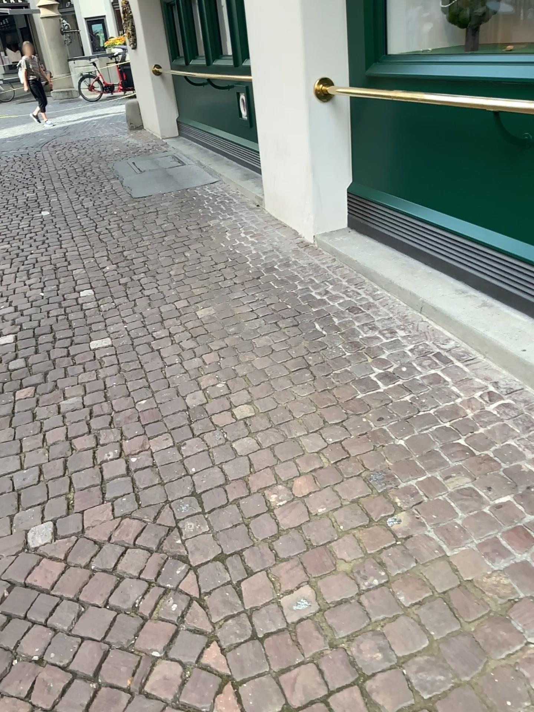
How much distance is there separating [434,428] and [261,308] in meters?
1.41

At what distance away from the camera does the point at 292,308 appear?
11.0 feet

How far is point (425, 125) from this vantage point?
313cm

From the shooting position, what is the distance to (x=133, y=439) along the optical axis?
2498 millimetres

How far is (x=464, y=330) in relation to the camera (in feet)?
9.07

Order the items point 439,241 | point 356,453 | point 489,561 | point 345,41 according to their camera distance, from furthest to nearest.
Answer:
point 345,41 → point 439,241 → point 356,453 → point 489,561

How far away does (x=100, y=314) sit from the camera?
363 centimetres

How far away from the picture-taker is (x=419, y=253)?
3.43 metres

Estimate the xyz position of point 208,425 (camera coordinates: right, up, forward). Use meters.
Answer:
(-0.24, -0.33, 2.52)

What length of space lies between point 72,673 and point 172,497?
67 centimetres

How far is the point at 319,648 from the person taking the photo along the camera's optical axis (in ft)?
5.18

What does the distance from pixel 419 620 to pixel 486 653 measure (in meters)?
0.18

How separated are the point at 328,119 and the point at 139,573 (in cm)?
310

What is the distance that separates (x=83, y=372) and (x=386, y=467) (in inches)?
65.5

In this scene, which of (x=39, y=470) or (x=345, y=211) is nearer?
(x=39, y=470)

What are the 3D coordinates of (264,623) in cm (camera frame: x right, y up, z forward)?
(0, -77, 167)

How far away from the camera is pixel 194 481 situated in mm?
2229

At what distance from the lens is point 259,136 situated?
460cm

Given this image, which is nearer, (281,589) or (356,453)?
(281,589)

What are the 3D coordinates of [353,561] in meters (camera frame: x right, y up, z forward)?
(0.27, -0.65, 1.80)

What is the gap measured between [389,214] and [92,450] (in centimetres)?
228

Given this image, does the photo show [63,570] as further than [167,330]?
No

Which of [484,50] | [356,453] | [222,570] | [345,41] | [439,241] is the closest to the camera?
[222,570]
